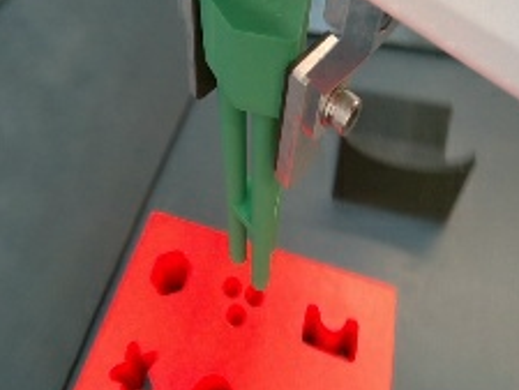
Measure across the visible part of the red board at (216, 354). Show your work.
Physical size ≈ 23.7 cm
Edges: (94, 349), (391, 362)
Size in pixels = √((391 - 94)² + (362 - 349)²) = 297 px
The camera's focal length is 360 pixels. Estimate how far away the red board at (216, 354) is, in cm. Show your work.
Distance = focal length × physical size / size in pixels = 360 × 23.7 / 297 = 28.7 cm
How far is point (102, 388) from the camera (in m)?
0.283
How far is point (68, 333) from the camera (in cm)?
34.4
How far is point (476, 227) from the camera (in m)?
0.374
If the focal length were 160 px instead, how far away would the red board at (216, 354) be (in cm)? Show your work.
Distance = focal length × physical size / size in pixels = 160 × 23.7 / 297 = 12.8 cm
